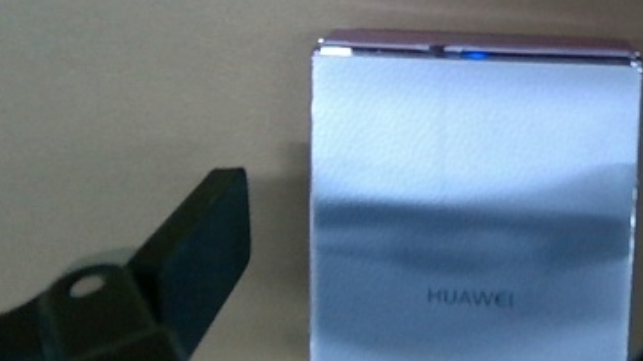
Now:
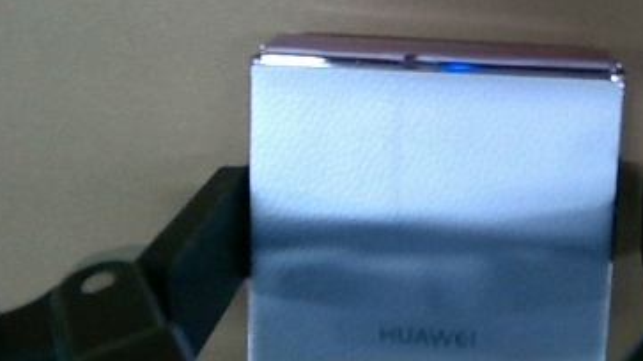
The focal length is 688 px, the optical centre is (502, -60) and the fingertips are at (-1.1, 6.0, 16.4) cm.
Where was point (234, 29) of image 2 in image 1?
[300, 24]
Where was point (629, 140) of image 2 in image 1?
out of view
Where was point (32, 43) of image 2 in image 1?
[120, 38]
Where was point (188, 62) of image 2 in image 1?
[258, 55]
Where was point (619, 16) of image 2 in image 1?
[641, 11]
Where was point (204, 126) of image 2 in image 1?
[271, 112]
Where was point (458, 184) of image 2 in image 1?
[496, 160]
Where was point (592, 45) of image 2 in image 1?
[614, 36]
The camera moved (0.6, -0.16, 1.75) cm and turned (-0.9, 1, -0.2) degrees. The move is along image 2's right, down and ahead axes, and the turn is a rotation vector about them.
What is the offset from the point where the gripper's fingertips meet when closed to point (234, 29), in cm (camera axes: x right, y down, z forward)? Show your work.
Same point in image 1: (300, 24)
Lens distortion: small
With the camera's turn undone = (300, 24) rotated by (0.9, -1, 0.2) degrees = (287, 13)
Shift in x = 287 − 234 = 53 px
Pixels from centre = 287 − 502 = -215 px
Depth = (focal length × move right − pixels from centre × move ahead) ÷ shift = (688 × 0.6 − (-215) × 1.75) ÷ 53 = (412.8 − (-376.25)) ÷ 53 = 789.05 ÷ 53 = 14.9 cm
Right of the camera = (x − centre x) × depth ÷ focal length = (234 − 502) × 14.9 ÷ 688 = -5.8 cm
Down from the camera = (y − centre y) × depth ÷ focal length = (29 − (-60)) × 14.9 ÷ 688 = 1.9 cm
Offset = (right, down, depth) − fingertips = (-5.8, 1.9, 14.9) − (-1.1, 6.0, 16.4) = (-4.7, -4.1, -1.5) cm
Would closing now pinch that exact spot? no
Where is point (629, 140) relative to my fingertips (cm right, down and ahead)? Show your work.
Same point in image 1: out of view, so can't triangulate
Depth ≈ 14.9 cm
Right of the camera = (x − centre x) × depth ÷ focal length = (629 − 502) × 14.9 ÷ 688 = 2.8 cm
Down from the camera = (y − centre y) × depth ÷ focal length = (140 − (-60)) × 14.9 ÷ 688 = 4.3 cm
Offset = (right, down, depth) − fingertips = (2.8, 4.3, 14.9) − (-1.1, 6.0, 16.4) = (3.9, -1.7, -1.5) cm
Would closing now pinch that exact spot? maybe
